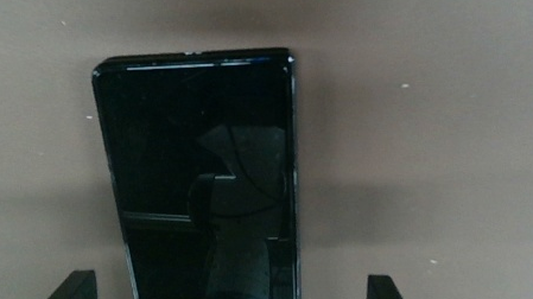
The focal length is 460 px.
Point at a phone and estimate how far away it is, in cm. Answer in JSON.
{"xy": [198, 125], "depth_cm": 16.6}
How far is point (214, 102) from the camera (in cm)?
16.3
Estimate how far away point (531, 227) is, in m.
0.199
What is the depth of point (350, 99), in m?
0.175
